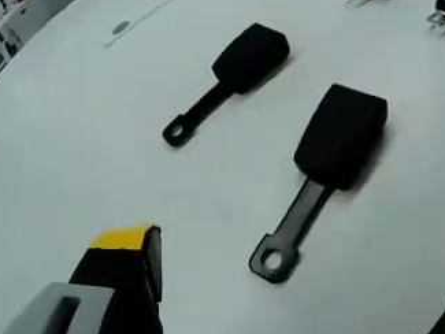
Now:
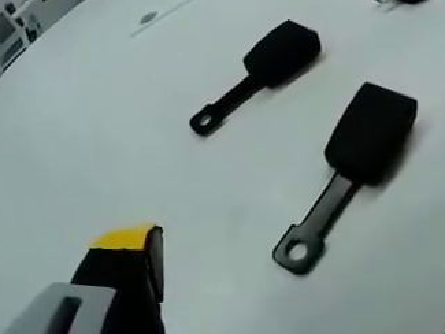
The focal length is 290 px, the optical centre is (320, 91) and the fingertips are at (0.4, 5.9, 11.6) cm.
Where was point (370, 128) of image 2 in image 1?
[339, 131]
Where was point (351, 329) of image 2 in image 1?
out of view
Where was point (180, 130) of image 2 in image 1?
[153, 142]
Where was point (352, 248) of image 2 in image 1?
[328, 254]
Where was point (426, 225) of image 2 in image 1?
[403, 227]
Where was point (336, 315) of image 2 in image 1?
[316, 322]
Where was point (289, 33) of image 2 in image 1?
[256, 37]
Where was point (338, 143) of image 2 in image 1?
[308, 148]
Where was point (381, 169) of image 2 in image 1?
[353, 172]
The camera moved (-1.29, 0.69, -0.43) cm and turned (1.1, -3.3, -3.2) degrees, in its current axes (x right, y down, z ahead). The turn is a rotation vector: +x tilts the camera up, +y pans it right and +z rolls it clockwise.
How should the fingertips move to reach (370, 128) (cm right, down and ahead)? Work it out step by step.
Match in image 1: (339, 131)
Lens distortion: small
Without the rotation = (339, 131) rotated by (-1.1, 3.3, 3.2) degrees = (353, 138)
Disparity in x = 353 - 370 = -17 px
Pixels from centre = 353 - 320 = 33 px
Depth = (focal length * move right - pixels from centre * move ahead) / disparity = (290 * (-1.29) - 33 * (-0.43)) / (-17) = (-374.1 - (-14.19)) / (-17) = -359.91 / (-17) = 21.2 cm
Right of the camera = (x - centre x) * depth / focal length = (370 - 320) * 21.2 / 290 = 3.7 cm
Down from the camera = (y - centre y) * depth / focal length = (128 - 91) * 21.2 / 290 = 2.7 cm
From the fingertips = (right, down, depth) - fingertips = (3.7, 2.7, 21.2) - (0.4, 5.9, 11.6) = (3.3, -3.2, 9.6) cm
Between the fingers? no
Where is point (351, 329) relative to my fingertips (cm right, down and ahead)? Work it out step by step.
Match in image 1: out of view, so can't triangulate
Estimated depth: about 13.7 cm
Right of the camera: about 1.9 cm
Down from the camera: about 14.9 cm
From the fingertips = (right, down, depth) - fingertips = (1.9, 14.9, 13.7) - (0.4, 5.9, 11.6) = (1.5, 9.0, 2.1) cm
Between the fingers? no
